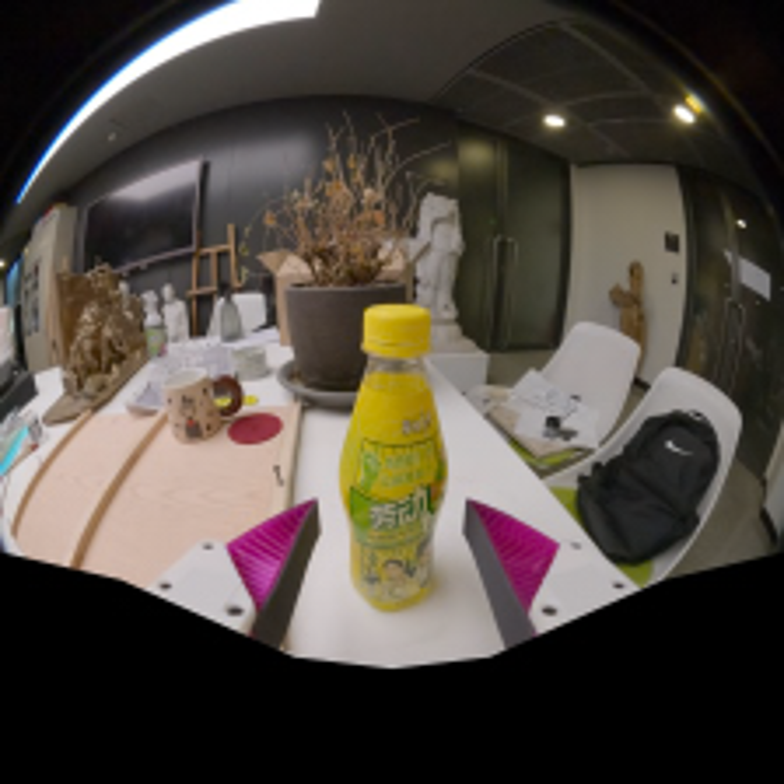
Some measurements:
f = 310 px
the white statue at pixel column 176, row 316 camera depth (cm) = 193.1
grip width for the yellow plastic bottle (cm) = 5.5
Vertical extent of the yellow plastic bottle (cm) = 22.4
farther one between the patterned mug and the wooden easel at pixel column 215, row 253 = wooden easel
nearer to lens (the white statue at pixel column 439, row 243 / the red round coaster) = red round coaster
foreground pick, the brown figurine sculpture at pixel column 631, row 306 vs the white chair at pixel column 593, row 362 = white chair
